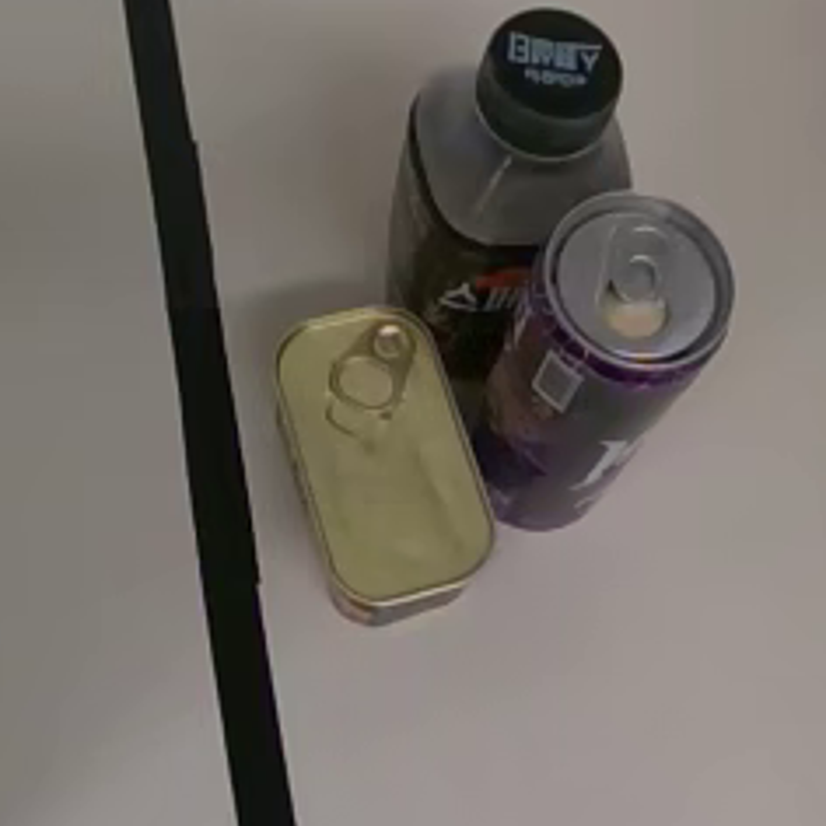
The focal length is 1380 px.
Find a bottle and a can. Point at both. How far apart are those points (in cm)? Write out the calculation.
Bottle: pixel (512, 145), depth ≈ 39.4 cm
Can: pixel (628, 302), depth ≈ 37.8 cm
Difference across the image ≈ 5.6 cm
Depth difference = 39.4 - 37.8 = 1.6 cm
Distance = √(difference across the image² + depth difference²) = √(5.6² + 1.6²) = 5.8 cm
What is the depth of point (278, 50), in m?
0.566
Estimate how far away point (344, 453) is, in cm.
45.6
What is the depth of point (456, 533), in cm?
45.1
